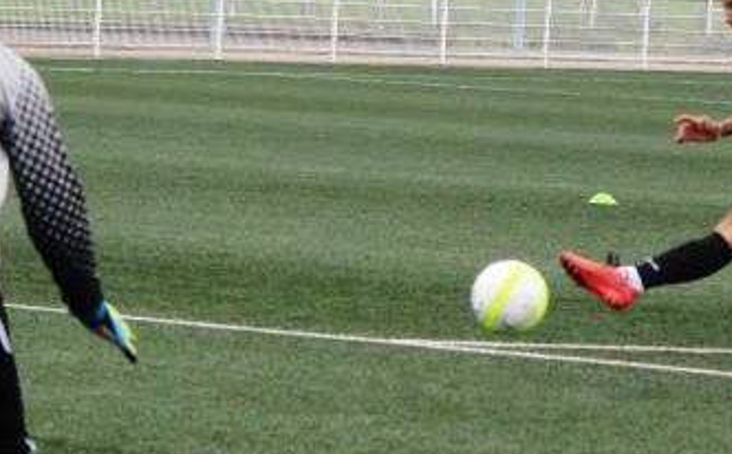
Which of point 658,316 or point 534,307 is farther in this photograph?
point 658,316

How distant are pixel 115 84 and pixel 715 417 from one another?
20.8m

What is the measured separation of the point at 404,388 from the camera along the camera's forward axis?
32.3 ft

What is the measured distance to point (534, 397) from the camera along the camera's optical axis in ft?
32.0

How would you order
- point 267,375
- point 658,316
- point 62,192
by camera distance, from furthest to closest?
point 658,316
point 267,375
point 62,192

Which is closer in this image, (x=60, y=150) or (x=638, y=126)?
(x=60, y=150)

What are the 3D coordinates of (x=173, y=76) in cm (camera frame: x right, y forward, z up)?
(-225, 3232, 176)

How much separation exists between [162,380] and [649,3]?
34526mm

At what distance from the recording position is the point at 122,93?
28253 millimetres

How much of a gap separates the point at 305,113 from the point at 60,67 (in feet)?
24.7

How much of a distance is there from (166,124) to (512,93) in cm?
886

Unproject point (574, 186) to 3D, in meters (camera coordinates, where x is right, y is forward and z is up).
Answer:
(1.45, 19.38, 0.28)

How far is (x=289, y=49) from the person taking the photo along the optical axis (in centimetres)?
4058

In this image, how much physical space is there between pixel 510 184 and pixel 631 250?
4.05 m

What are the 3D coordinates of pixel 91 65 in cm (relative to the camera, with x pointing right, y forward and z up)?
(-338, 3416, 199)

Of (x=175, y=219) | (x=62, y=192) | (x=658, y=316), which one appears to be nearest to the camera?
(x=62, y=192)

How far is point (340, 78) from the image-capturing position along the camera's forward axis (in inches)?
1348

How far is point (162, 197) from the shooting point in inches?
678

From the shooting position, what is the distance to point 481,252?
14.9m

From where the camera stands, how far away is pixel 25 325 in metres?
11.3

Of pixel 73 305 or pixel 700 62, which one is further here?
pixel 700 62

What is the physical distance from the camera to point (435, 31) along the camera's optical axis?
43335 millimetres

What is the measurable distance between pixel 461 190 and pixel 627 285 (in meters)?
8.52
